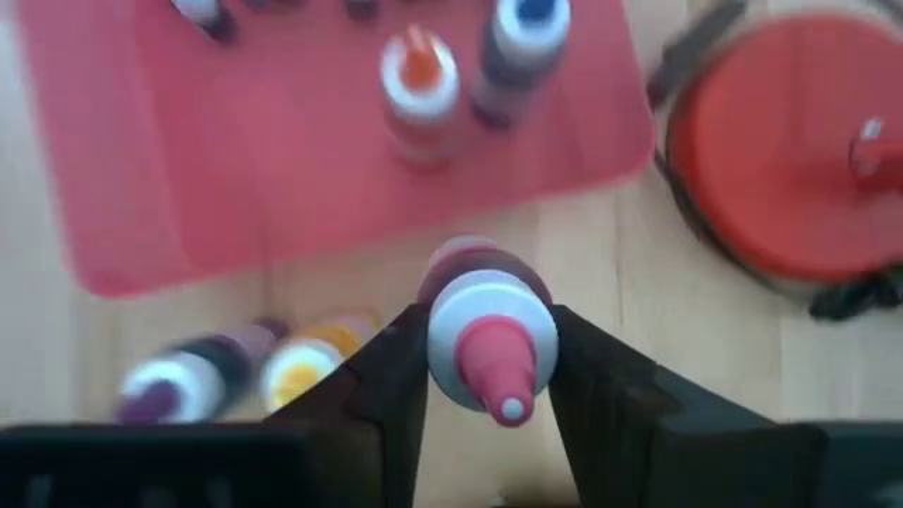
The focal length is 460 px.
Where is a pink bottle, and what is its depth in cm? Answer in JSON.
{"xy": [494, 332], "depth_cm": 8.5}
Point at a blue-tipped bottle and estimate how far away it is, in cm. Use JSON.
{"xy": [528, 27], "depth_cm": 16.4}
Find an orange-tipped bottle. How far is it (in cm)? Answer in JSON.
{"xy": [421, 83], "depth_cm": 16.3}
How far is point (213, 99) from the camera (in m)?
0.255
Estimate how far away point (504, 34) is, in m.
0.167
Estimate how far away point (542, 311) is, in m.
0.090
